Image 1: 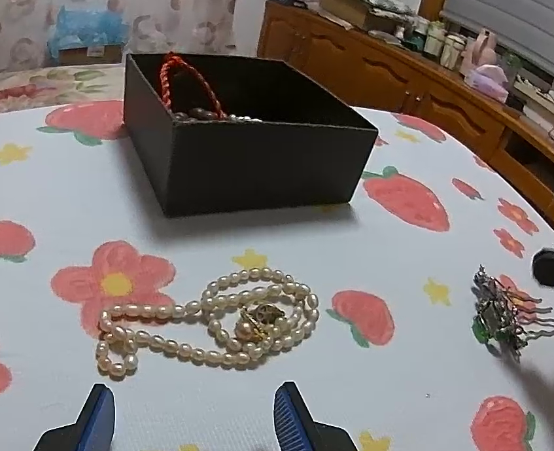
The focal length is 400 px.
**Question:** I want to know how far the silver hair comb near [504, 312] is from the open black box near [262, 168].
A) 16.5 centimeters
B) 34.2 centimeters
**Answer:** A

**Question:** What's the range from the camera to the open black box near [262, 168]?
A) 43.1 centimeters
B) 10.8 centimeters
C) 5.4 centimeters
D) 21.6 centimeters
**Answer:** D

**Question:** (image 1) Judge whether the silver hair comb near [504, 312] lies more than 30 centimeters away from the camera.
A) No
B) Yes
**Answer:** A

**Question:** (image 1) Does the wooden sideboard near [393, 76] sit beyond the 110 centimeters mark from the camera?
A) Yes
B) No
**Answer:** A

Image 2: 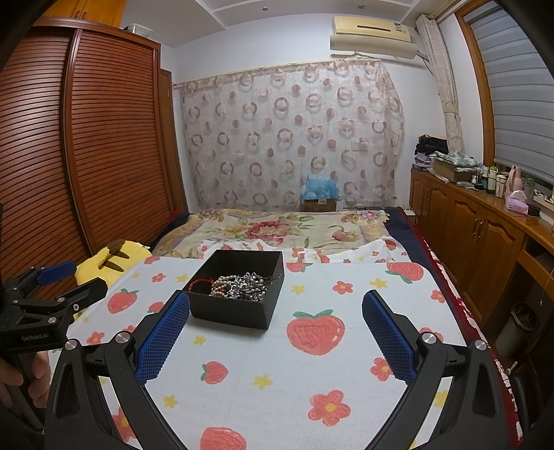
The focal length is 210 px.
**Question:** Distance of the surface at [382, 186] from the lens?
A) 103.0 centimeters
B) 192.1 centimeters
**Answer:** B

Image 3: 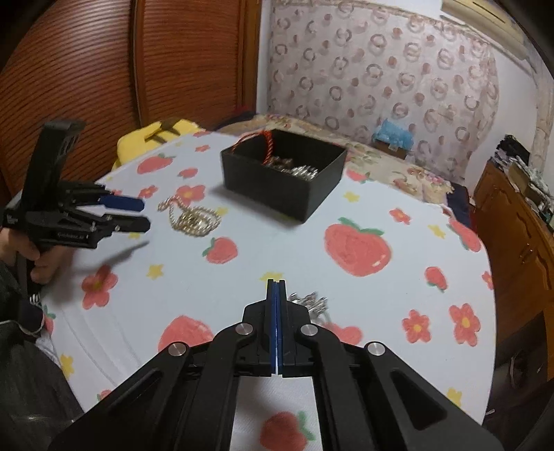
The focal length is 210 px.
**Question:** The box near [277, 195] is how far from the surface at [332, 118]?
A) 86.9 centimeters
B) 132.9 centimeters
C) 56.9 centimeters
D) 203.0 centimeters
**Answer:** D

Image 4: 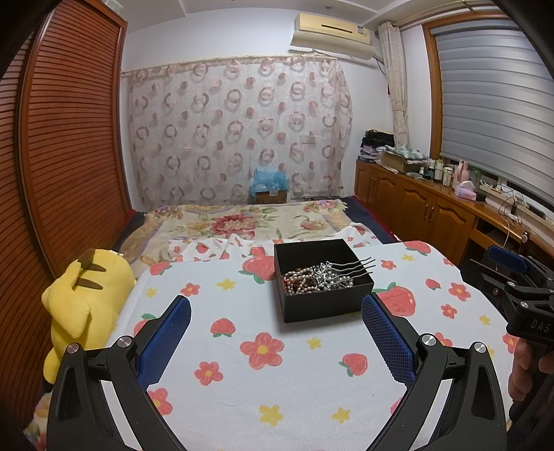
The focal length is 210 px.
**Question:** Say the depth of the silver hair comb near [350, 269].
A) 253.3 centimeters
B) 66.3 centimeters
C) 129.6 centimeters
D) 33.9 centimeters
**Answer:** D

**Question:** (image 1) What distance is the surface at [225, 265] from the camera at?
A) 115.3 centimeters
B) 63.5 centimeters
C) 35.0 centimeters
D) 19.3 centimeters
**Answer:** D

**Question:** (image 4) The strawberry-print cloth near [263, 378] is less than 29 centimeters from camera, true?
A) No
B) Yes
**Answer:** B

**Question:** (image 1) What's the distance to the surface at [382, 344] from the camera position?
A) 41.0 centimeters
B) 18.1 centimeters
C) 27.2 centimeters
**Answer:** B

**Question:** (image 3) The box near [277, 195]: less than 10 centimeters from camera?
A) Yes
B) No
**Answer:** B

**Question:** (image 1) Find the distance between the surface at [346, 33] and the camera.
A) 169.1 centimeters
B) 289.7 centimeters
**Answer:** A

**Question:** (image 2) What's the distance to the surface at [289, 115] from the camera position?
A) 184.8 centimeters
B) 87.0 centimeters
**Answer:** A

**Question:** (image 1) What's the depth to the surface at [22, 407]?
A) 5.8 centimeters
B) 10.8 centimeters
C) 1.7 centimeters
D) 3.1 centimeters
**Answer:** B

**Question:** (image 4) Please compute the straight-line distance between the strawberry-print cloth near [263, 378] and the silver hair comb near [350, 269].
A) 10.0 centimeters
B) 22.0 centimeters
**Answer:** B

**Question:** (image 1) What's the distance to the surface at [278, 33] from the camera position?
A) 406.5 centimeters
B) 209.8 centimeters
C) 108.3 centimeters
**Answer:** B

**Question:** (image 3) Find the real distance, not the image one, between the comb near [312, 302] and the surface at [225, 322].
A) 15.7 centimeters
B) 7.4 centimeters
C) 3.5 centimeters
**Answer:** B

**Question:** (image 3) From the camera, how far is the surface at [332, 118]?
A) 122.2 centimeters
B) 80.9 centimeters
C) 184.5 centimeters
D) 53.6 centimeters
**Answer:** C

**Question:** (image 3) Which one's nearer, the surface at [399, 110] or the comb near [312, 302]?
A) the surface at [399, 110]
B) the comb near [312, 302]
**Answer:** B

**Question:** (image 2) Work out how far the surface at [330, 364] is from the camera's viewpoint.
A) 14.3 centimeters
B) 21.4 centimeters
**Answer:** B

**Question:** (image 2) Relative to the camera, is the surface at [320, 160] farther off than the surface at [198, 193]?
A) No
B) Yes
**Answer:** A

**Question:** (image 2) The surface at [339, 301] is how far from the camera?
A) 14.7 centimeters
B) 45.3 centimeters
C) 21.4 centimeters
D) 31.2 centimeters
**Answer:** D

